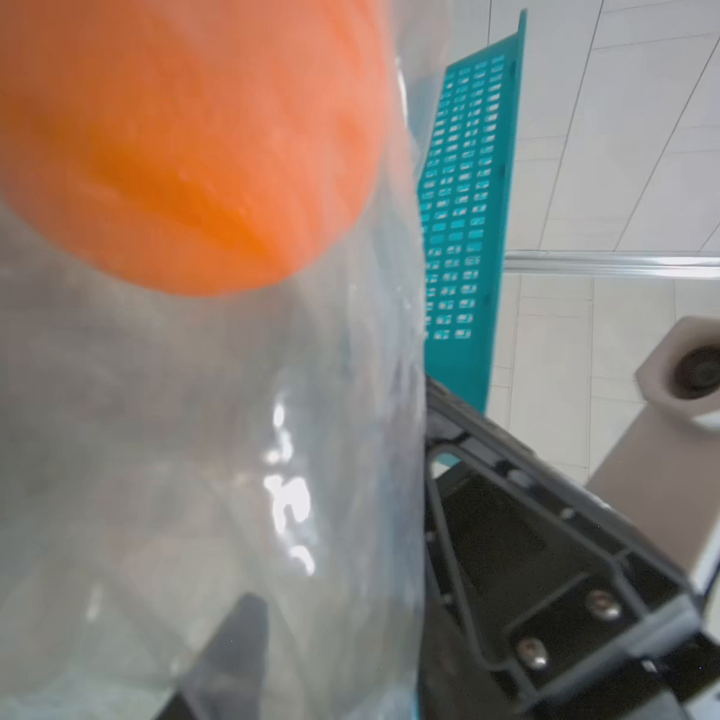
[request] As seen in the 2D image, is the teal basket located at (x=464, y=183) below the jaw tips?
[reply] no
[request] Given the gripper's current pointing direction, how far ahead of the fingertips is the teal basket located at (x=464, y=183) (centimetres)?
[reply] 26.3 centimetres
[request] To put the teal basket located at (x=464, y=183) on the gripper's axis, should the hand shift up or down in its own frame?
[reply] up
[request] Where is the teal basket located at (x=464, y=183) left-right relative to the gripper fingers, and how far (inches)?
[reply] right 3.7 inches
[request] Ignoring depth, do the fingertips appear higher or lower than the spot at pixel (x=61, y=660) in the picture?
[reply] higher
